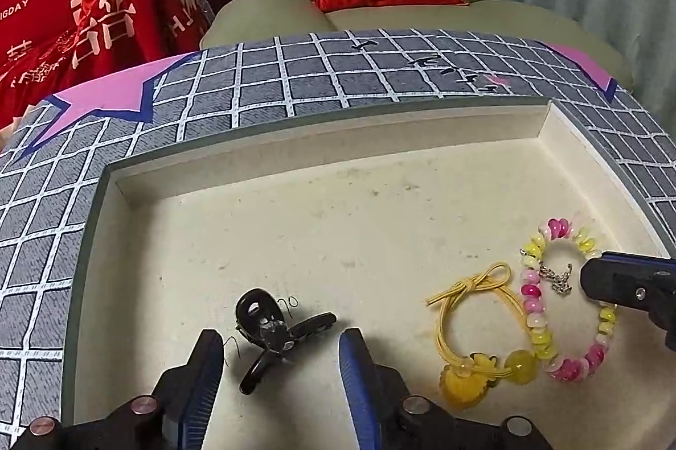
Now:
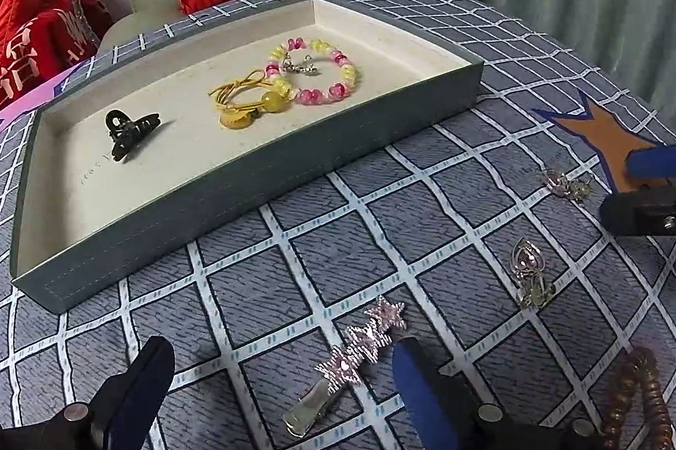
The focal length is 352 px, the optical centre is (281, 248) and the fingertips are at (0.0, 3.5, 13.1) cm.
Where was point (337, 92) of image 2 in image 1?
[594, 361]
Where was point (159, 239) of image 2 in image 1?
out of view
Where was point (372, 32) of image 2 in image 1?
[622, 215]
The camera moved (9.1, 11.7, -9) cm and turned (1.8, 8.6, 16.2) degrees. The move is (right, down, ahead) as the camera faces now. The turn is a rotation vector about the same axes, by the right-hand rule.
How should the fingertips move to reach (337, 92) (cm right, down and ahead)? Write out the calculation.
Same point in image 1: (594, 361)
Lens distortion: too large to triangulate
Depth by eye ≈ 20.9 cm
Right of the camera ≈ 3.6 cm
Down from the camera ≈ -10.1 cm
From the fingertips = (right, down, depth) - fingertips = (3.6, -10.1, 20.9) - (0.0, 3.5, 13.1) = (3.6, -13.6, 7.8) cm
Between the fingers? no
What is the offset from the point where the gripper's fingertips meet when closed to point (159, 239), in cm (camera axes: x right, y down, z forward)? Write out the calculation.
Same point in image 1: out of view, so can't triangulate
Depth by eye ≈ 15.4 cm
Right of the camera ≈ -5.6 cm
Down from the camera ≈ -0.4 cm
From the fingertips = (right, down, depth) - fingertips = (-5.6, -0.4, 15.4) - (0.0, 3.5, 13.1) = (-5.6, -3.9, 2.3) cm
Between the fingers? no
